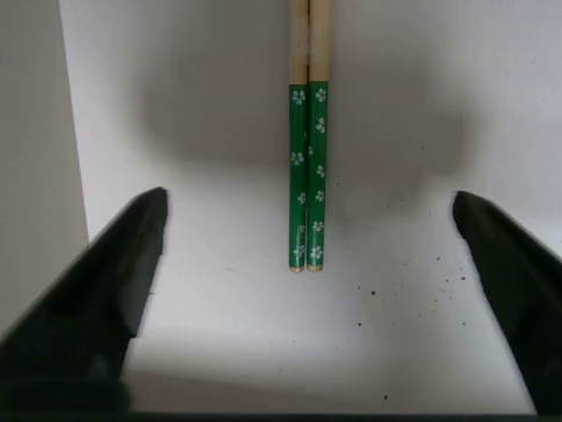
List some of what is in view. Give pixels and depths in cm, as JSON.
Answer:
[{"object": "white drawer", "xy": [532, 106], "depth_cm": 13.4}]

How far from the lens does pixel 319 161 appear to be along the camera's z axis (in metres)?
0.143

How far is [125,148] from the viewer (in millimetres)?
156

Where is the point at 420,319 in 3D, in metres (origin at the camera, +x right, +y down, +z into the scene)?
(0.062, 0.048, 0.169)

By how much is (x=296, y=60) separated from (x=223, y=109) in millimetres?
33

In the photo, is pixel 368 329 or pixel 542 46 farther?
pixel 368 329

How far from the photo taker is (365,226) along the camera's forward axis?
15.7cm

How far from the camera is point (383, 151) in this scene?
0.146 m

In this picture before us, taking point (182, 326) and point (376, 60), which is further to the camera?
point (182, 326)

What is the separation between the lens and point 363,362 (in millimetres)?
182

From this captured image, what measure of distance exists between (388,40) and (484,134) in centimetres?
4.9

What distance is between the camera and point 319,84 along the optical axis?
135mm

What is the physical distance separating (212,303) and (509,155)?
5.45 inches

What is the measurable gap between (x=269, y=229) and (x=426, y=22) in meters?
0.095

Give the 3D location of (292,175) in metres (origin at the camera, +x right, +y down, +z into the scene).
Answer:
(0.004, -0.014, 0.148)

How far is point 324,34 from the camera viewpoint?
12.9cm

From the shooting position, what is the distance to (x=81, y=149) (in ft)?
0.518
